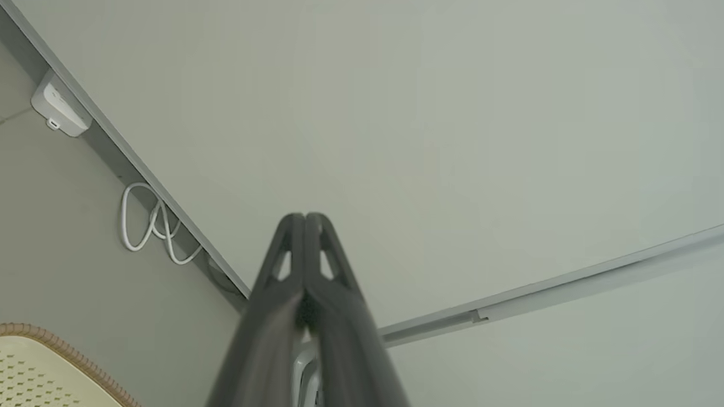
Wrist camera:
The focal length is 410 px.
(1) Which one is closer to the lens, the point at 245,252 or the point at 142,302, in this image?
Solution: the point at 142,302
(2) Give the depth of the point at 504,60 relative to the camera.
Solution: 62.1 centimeters
(3) The point at 548,71 vs the point at 710,356, which is nearer the lens?
Solution: the point at 548,71
(4) Need depth of the point at 414,149 from the camera.
Solution: 69.5 centimeters
(5) Quick check: how far is the point at 414,149 from the point at 142,302?
Solution: 53.8 centimeters
(6) What's the camera's distance to the point at 684,265?
Solution: 83.3 centimeters
